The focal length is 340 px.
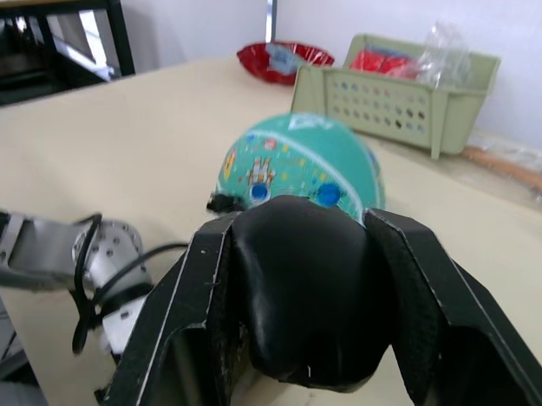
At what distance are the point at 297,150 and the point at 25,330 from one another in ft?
1.005

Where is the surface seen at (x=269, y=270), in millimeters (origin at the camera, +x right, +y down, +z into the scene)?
(0, 14, 70)

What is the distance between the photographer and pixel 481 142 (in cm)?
57.5

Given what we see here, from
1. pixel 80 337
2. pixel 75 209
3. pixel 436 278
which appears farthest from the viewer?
pixel 75 209

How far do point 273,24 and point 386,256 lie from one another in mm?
1089

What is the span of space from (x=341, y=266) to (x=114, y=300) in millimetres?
247

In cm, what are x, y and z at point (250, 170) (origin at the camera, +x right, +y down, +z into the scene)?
(-1.9, -2.9, 30.7)

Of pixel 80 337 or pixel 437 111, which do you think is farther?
pixel 437 111

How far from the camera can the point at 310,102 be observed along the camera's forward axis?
623 millimetres

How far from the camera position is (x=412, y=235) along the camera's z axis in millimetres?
71

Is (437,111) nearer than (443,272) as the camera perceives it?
No

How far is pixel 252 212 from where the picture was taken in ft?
0.275

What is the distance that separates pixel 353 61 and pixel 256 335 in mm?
789

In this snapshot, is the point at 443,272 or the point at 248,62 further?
the point at 248,62

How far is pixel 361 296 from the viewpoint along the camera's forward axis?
70 mm

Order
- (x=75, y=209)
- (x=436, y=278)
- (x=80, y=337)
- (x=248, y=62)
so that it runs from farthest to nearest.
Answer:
(x=248, y=62), (x=75, y=209), (x=80, y=337), (x=436, y=278)

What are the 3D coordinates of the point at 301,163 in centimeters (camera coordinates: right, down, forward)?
(2.6, -3.4, 29.4)

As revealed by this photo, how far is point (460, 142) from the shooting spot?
1.745 ft

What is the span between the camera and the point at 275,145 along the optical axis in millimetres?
306

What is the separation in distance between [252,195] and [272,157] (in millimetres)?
38

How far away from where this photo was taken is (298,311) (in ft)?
0.218

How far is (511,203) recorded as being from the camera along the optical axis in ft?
1.615

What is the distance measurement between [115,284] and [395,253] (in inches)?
9.95
